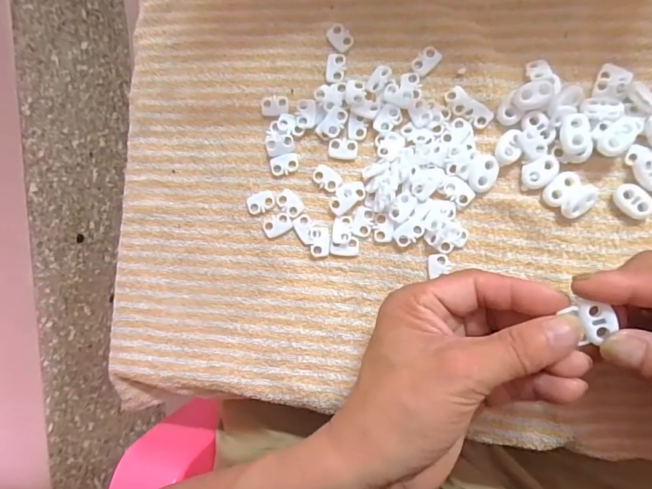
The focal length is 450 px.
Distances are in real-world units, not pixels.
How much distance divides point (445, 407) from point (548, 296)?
0.240 feet

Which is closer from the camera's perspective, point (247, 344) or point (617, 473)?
point (247, 344)

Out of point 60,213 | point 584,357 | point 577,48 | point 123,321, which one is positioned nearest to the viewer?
point 584,357

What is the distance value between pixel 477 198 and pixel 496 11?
0.386 ft

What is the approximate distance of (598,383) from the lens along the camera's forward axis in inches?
10.64

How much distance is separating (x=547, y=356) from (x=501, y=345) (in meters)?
0.021

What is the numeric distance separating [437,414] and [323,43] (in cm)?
23.3

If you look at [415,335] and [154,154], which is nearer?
[415,335]

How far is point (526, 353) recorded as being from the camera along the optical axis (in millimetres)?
201

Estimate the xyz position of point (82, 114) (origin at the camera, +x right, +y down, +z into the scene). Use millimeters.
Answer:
(-492, -262, 911)

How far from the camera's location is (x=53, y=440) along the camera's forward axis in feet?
2.781

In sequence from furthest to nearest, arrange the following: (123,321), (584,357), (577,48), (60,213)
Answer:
(60,213) → (123,321) → (577,48) → (584,357)

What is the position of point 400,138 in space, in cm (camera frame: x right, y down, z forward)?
(4.6, -6.6, 27.6)

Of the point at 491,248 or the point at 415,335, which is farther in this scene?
the point at 491,248

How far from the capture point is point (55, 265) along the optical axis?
87.8cm

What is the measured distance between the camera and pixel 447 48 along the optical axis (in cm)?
27.9

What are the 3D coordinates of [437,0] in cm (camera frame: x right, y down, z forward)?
(7.0, -15.3, 28.2)

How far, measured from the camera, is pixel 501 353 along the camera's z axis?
20.0cm

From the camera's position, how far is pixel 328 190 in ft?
0.937

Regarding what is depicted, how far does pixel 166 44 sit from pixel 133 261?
151mm

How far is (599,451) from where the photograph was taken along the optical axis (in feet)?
0.841

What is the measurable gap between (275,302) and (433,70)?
0.178m

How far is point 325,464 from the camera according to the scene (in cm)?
20.1
